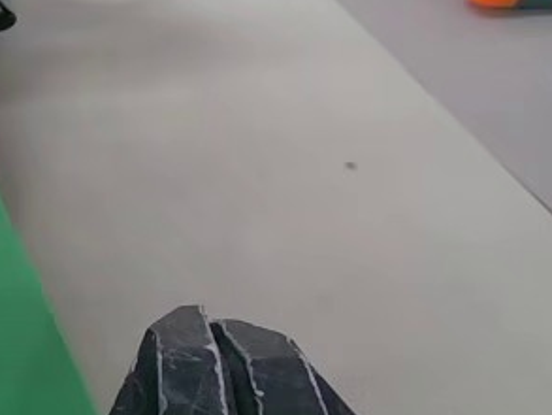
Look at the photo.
The image puts pixel (234, 195) at a depth of 21.7 cm.
The image puts pixel (428, 317) at a depth of 21.1 cm.
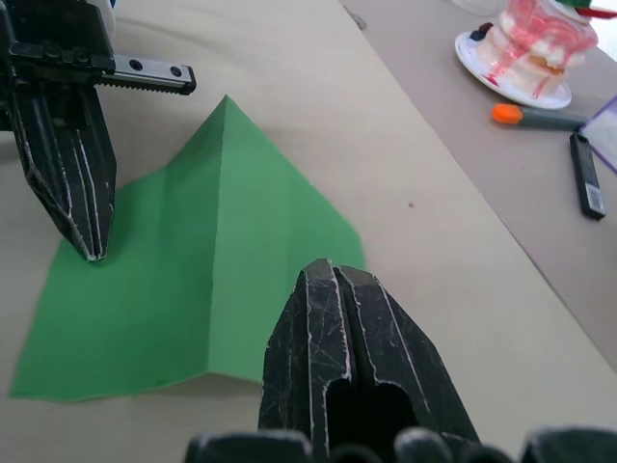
The image puts pixel (280, 101) at a depth of 25.0 cm.
The image puts pixel (365, 132) at a depth of 25.7 cm.
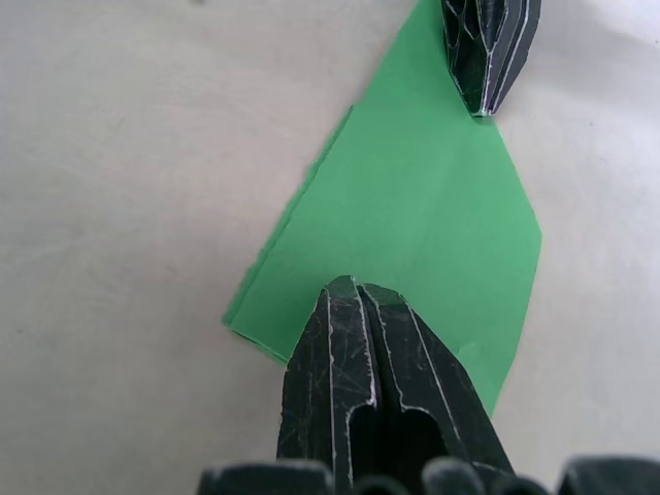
The image puts pixel (170, 182) at a depth of 10.2 cm.
The image puts pixel (164, 455) at a depth of 8.4 cm.
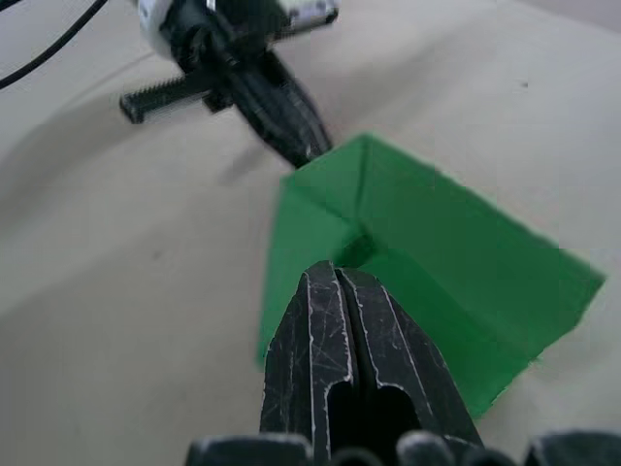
The image puts pixel (197, 74) at a depth of 17.9 cm.
The image puts pixel (375, 331) at a depth of 6.7 cm.
